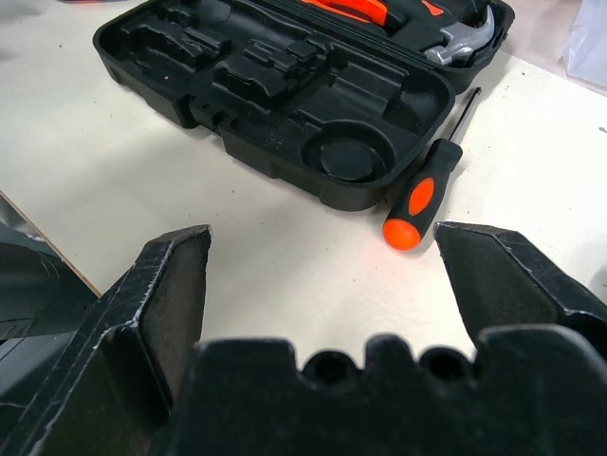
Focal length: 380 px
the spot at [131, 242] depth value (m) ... 0.221
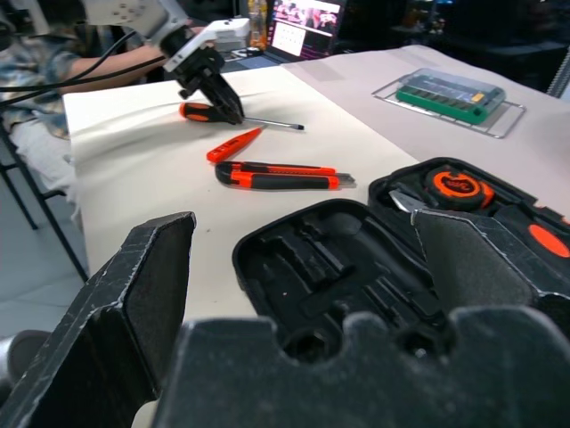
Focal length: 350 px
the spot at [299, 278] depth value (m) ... 0.282
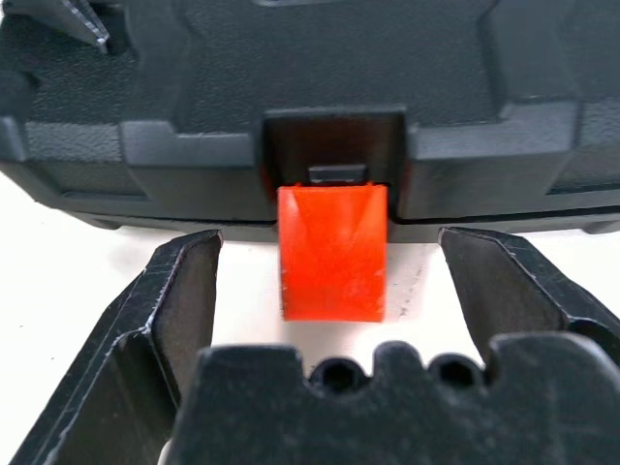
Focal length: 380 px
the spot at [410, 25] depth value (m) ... 0.091
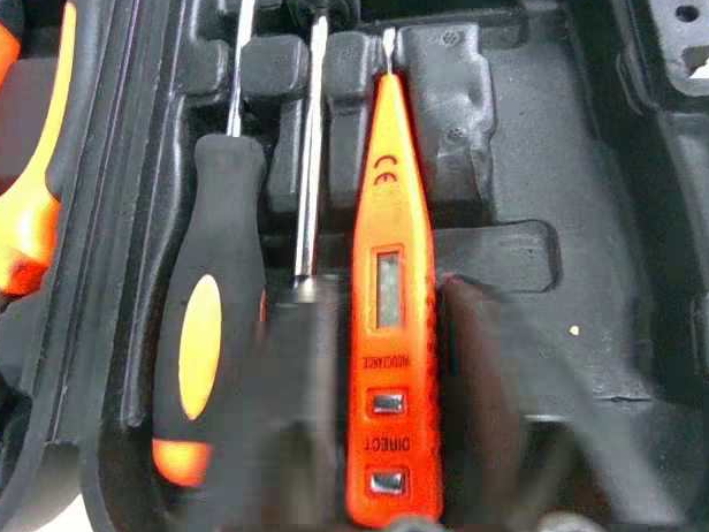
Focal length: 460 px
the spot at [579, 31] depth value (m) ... 0.127
